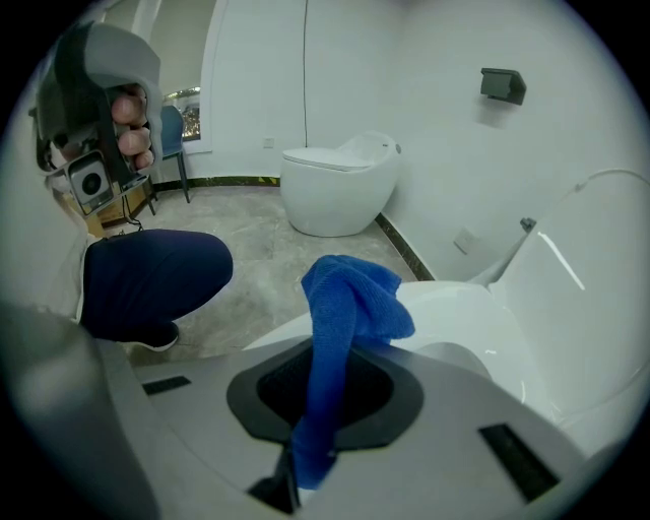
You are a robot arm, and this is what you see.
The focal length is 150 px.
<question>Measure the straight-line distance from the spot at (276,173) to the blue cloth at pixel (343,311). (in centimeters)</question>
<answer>154.6 centimeters</answer>
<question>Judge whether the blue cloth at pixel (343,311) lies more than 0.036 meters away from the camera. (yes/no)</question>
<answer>yes</answer>
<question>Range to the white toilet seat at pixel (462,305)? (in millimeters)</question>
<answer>172 millimeters</answer>
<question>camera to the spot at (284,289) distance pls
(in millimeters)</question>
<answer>610 millimeters</answer>
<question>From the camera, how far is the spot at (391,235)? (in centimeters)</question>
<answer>105.8 centimeters</answer>
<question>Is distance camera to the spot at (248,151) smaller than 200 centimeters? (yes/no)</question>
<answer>yes</answer>
